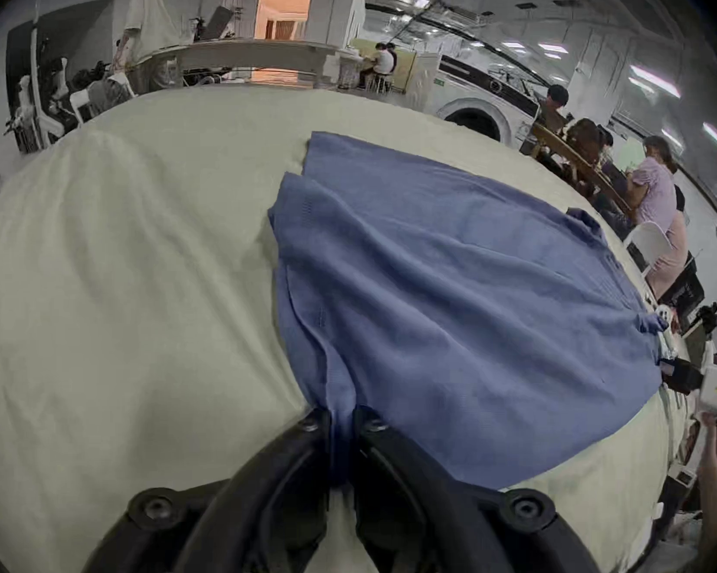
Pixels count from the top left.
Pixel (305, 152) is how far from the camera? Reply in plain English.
From the lens, pixel (305, 152) is about 9.0 inches away.

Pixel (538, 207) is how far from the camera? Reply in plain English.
From the lens, pixel (538, 207) is about 11.9 inches away.

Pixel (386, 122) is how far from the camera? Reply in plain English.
From the lens, pixel (386, 122) is about 16.5 inches away.

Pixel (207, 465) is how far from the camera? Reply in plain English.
From the lens, pixel (207, 465) is about 2.7 inches away.

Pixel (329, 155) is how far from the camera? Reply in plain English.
From the lens, pixel (329, 155) is about 8.8 inches away.

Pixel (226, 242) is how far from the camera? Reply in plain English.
From the lens, pixel (226, 242) is about 5.4 inches away.

